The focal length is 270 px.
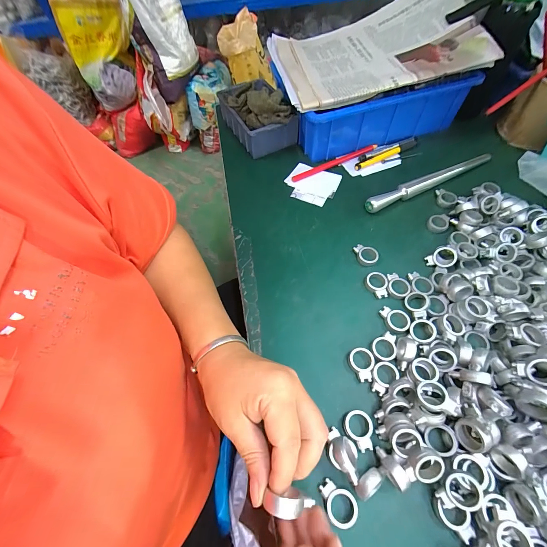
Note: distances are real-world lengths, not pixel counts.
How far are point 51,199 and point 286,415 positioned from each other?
0.195m

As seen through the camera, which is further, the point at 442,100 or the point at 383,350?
the point at 442,100

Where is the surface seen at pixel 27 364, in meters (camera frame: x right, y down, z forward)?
(-0.128, 0.048, 0.141)

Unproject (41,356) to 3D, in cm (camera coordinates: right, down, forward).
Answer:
(-12.5, 4.5, 14.5)

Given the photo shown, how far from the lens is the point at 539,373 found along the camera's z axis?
25.7cm

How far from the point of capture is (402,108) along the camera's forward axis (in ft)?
1.364

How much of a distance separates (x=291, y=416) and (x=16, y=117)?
0.234 m

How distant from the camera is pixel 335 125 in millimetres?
406

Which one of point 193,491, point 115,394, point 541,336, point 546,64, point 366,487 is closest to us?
point 115,394

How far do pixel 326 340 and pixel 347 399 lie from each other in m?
0.063

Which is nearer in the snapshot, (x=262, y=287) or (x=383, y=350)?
(x=383, y=350)

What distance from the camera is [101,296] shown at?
0.554ft

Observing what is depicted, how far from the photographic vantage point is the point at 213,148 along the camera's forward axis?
175.0cm

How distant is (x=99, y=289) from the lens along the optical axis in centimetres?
16.8

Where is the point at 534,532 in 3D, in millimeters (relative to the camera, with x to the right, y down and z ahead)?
(210, 208, 217)

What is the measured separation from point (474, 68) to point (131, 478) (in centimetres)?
60.7

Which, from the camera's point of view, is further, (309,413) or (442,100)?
(442,100)

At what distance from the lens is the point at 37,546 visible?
14.3 cm

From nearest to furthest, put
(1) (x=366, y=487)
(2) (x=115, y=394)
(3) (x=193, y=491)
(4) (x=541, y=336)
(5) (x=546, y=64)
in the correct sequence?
(2) (x=115, y=394)
(1) (x=366, y=487)
(4) (x=541, y=336)
(3) (x=193, y=491)
(5) (x=546, y=64)

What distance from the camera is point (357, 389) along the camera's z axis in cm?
28.1

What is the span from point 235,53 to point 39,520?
200.8cm

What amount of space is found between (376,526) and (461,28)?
0.622 m

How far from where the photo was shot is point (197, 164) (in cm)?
167.7
